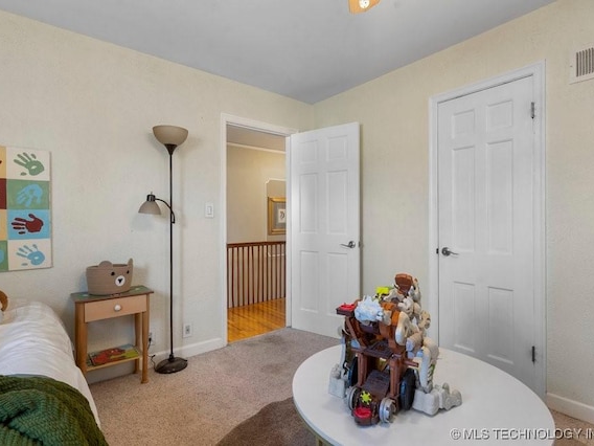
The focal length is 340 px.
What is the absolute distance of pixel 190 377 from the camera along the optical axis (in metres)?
2.52

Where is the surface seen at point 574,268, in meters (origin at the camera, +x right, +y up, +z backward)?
(1.62, -0.27, -1.92)

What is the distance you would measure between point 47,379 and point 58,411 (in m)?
0.29

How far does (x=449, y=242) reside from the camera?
254 centimetres

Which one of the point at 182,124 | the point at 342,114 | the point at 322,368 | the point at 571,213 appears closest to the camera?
the point at 322,368

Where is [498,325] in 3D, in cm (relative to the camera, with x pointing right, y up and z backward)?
(138, -70, -227)

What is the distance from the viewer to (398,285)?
139cm

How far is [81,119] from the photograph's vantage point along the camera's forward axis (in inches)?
95.2

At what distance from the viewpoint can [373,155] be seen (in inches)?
122

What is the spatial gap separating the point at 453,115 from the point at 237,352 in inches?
104

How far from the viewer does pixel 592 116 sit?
6.08 ft

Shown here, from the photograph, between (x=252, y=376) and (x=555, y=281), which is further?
(x=252, y=376)

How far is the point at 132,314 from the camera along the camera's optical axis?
2.59 m

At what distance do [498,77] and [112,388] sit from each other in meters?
3.39

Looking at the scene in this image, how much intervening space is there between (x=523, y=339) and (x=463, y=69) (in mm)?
1921

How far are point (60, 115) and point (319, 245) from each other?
236 cm

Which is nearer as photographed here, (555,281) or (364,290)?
(555,281)

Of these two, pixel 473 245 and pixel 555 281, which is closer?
pixel 555 281

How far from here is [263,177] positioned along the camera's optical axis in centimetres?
577

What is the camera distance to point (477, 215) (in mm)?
2366

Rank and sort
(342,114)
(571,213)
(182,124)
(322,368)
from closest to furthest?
(322,368) < (571,213) < (182,124) < (342,114)

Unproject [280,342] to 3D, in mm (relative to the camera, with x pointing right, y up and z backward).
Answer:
(-151, -1136, -3196)

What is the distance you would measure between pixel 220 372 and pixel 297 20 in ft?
8.44
